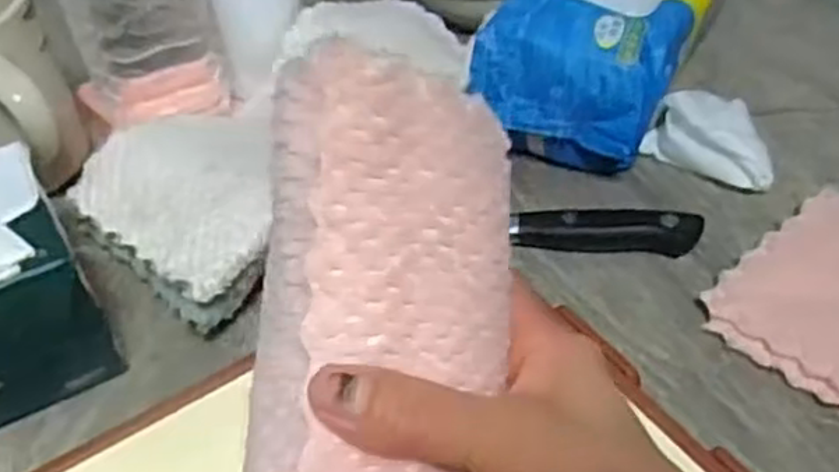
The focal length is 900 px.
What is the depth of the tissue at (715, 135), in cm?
51.1
